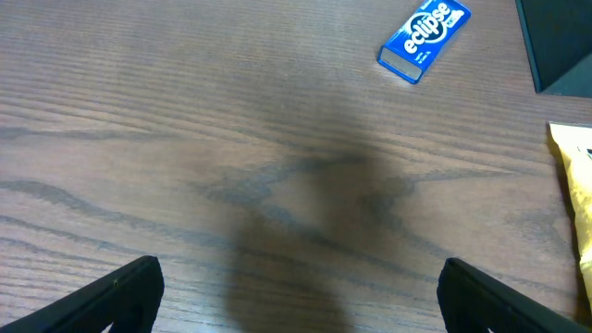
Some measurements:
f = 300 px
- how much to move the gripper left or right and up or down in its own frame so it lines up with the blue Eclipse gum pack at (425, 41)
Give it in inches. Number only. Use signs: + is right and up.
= (+3.8, +2.3)
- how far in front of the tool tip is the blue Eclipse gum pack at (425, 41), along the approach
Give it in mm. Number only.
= 178
